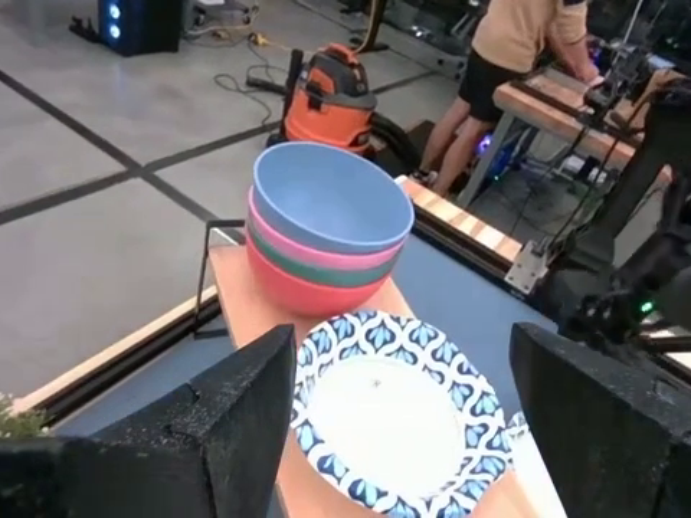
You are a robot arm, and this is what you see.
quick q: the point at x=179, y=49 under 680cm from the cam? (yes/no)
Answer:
yes
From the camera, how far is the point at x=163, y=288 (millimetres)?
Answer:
Roughly 1627mm.
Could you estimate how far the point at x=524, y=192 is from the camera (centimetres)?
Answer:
The depth is 251.4cm.
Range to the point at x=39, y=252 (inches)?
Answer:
Approximately 63.2in.
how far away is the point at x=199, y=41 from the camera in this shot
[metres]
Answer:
About 3.387m from the camera.
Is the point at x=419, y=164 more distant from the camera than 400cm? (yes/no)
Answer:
no
